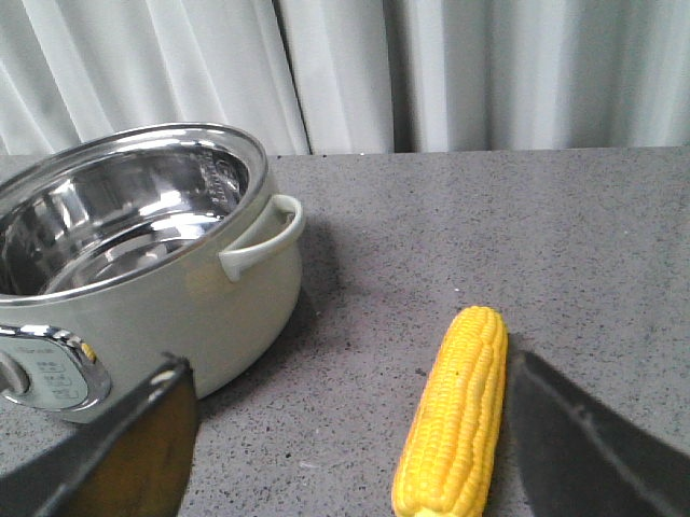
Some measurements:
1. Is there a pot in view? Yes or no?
yes
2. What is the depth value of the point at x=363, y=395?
Somewhere near 14.8 inches.
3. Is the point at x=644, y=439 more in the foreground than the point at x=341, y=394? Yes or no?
yes
